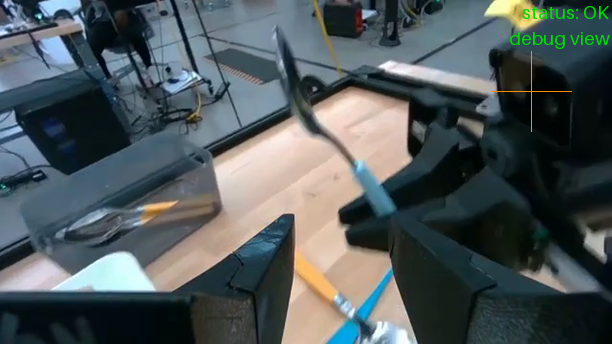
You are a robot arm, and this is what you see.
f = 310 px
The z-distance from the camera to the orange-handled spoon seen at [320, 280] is 1.0 feet.
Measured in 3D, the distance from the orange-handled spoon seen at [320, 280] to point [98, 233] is 0.9 feet.
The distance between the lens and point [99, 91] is 6.8 feet.
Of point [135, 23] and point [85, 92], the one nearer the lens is point [85, 92].
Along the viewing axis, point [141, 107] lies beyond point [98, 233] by 8.1 feet.
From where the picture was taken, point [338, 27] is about 12.8 feet away.
